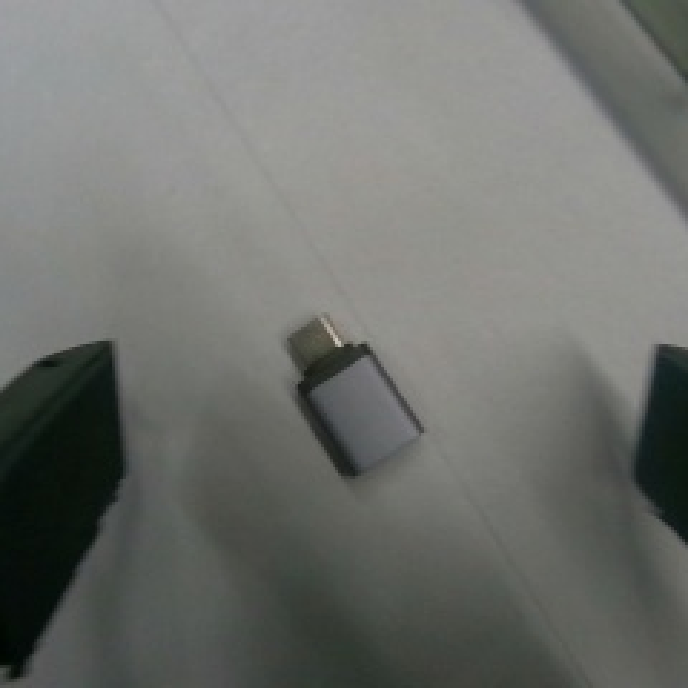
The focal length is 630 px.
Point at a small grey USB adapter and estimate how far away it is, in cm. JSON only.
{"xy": [359, 411], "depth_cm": 10.5}
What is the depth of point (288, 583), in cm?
10.8
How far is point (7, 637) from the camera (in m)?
0.061
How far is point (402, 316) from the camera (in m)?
0.113
